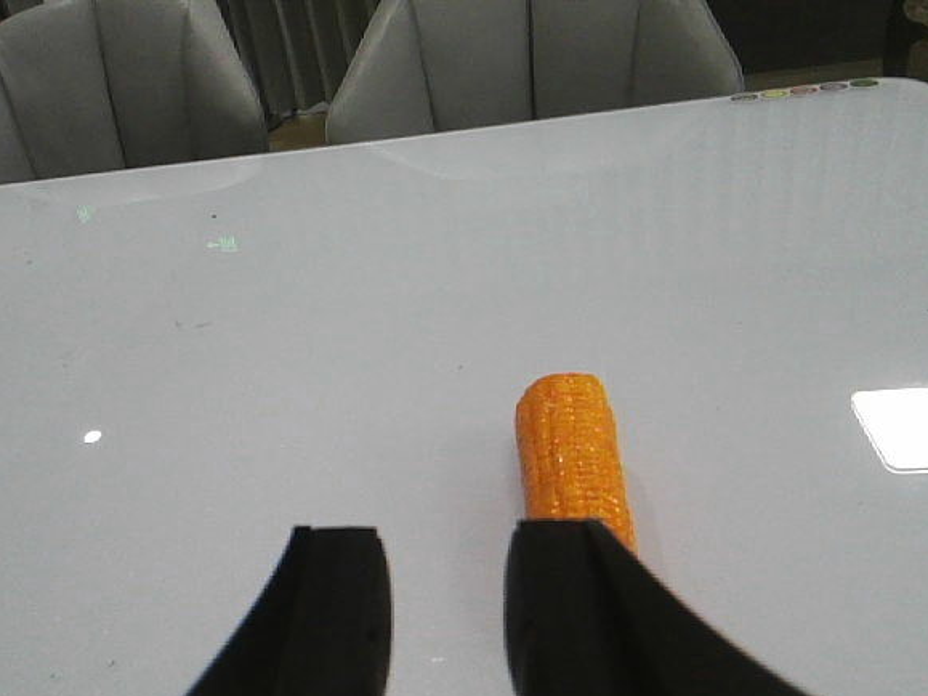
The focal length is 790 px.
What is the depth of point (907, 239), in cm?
50.4
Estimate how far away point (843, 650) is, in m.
0.274
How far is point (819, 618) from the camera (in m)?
0.286
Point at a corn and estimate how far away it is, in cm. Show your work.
Location: (568, 441)
Edge pixels: (523, 475), (618, 458)
Size in pixels = √((618 - 523)² + (475 - 458)²) = 97 px
Actual size ≈ 3.8 cm
Distance = focal length · actual size / size in pixels = 790 · 3.8 / 97 = 30.9 cm
